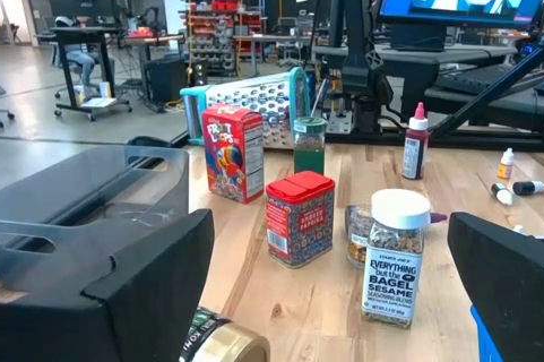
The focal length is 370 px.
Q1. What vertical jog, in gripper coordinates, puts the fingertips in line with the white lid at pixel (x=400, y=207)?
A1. down: 82mm

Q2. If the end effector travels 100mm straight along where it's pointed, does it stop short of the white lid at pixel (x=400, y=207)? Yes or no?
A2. yes

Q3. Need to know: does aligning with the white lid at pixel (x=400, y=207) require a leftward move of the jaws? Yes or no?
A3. no

